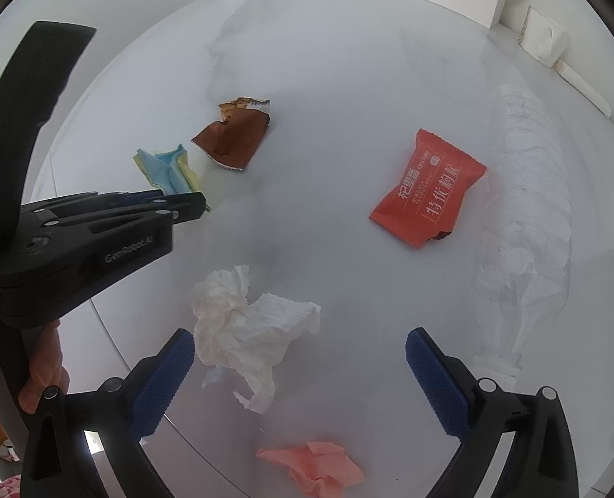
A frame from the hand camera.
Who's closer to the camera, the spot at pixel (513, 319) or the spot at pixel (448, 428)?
The spot at pixel (448, 428).
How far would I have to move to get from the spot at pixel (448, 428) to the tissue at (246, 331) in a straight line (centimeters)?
10.1 centimeters.
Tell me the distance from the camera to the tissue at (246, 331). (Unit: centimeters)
12.2 centimeters.
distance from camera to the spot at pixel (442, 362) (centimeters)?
7.7 centimeters.
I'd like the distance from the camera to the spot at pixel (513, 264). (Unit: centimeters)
14.0 centimeters.
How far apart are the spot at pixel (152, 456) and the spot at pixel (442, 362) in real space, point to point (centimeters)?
22.0 centimeters.
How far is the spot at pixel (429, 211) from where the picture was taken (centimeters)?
14.5 centimeters.
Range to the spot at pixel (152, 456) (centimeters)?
12.8 centimeters.
